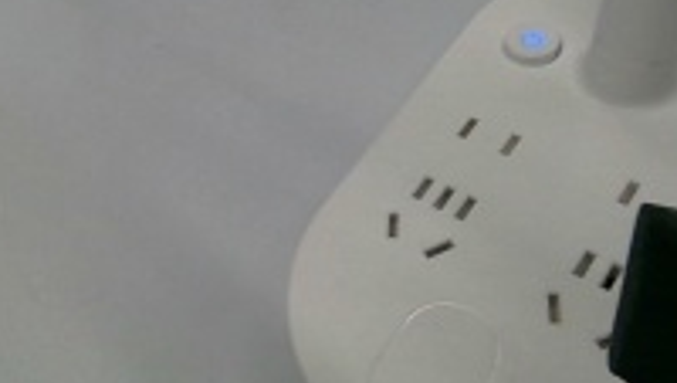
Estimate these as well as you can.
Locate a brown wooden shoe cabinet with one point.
No brown wooden shoe cabinet in view.
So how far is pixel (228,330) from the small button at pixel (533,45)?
~12.4 cm.
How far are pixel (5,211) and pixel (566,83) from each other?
~19.6 cm.
